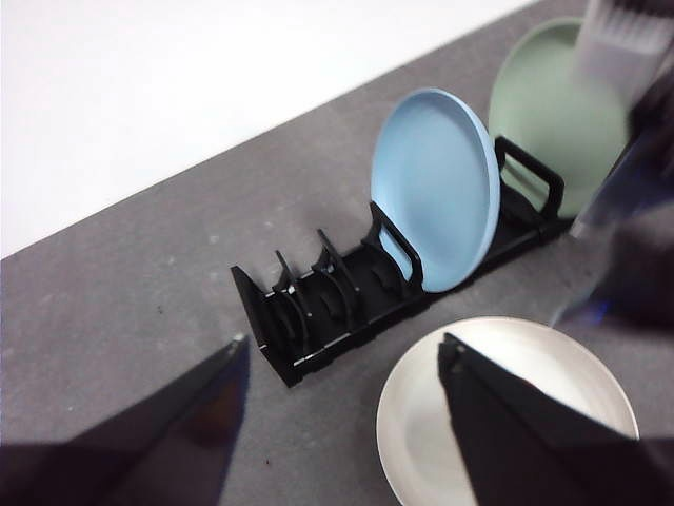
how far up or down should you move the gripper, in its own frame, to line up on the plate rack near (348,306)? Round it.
16 centimetres down
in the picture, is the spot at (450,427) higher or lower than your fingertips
lower
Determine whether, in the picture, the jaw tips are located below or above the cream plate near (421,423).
above
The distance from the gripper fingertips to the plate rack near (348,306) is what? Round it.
38 centimetres
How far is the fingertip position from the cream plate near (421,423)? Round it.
33 centimetres
